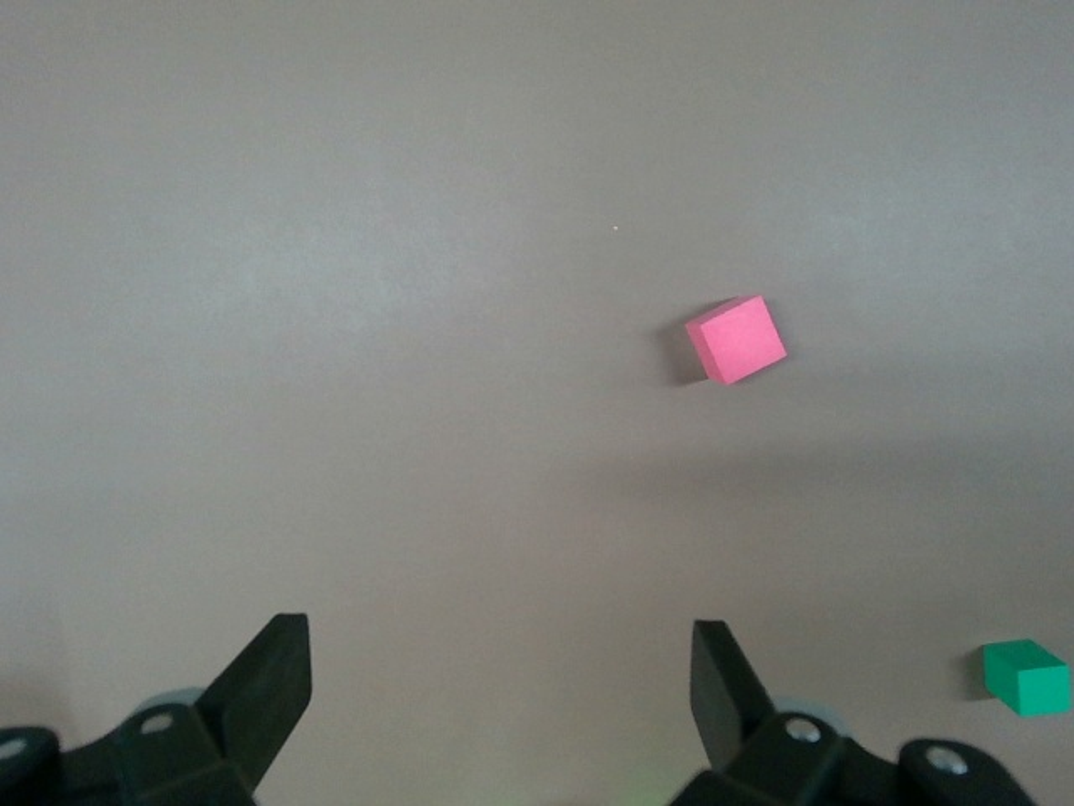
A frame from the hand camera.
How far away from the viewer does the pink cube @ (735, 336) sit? 56.9 cm
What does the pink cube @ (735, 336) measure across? 6.9 cm
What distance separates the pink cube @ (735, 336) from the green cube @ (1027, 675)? 44.9 cm
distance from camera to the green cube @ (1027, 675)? 63.0 cm
